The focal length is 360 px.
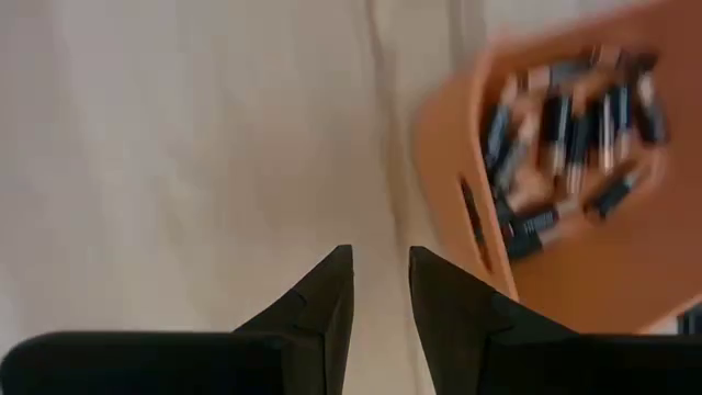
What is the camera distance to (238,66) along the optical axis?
6.96 inches

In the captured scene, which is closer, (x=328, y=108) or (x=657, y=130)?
(x=328, y=108)

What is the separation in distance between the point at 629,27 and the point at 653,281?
0.467 feet

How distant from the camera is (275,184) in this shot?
0.19 metres

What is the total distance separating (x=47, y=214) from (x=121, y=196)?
31mm

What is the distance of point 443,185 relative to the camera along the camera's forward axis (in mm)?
179

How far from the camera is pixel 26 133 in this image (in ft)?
0.51

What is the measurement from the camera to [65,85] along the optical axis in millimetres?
158

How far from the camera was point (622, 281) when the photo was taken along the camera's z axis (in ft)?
0.62

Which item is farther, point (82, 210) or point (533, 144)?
point (533, 144)

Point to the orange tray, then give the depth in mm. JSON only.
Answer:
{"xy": [450, 187], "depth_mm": 171}

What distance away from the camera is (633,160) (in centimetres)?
23.6

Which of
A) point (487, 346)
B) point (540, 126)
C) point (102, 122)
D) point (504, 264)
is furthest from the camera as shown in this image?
point (540, 126)

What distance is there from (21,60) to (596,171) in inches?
12.38

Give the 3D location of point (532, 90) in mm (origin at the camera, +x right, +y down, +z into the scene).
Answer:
(106, -66, 210)

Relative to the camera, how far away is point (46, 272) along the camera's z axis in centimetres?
16.3

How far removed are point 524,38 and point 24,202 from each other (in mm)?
281

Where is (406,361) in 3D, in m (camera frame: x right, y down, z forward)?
(0.032, 0.099, 0.218)
